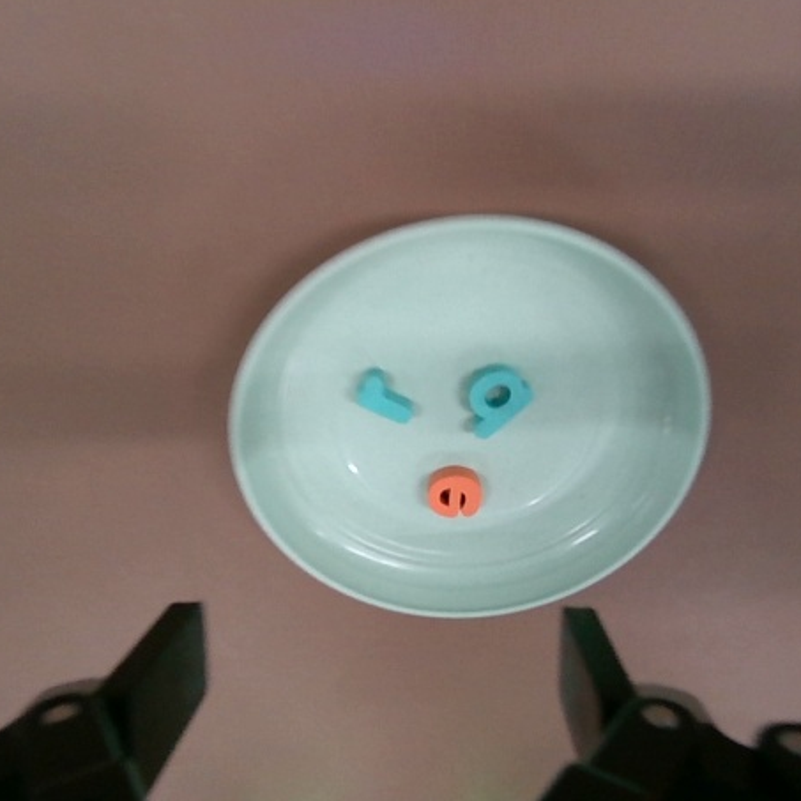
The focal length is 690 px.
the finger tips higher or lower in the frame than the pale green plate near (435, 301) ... lower
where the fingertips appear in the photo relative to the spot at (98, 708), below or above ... above
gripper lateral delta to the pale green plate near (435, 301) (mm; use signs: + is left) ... -13
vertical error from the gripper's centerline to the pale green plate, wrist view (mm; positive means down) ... -78
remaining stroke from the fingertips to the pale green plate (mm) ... 122
